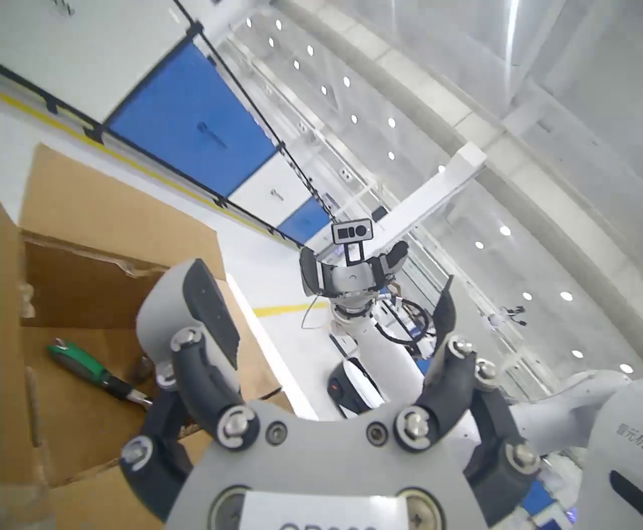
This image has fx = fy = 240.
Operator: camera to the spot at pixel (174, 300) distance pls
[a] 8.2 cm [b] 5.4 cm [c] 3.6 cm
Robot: a
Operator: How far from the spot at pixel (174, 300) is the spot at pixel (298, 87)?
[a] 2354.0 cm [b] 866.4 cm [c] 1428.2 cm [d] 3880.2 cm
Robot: b
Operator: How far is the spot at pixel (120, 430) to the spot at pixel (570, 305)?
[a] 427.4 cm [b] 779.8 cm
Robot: b
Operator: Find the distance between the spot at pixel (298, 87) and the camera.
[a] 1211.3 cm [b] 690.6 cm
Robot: b
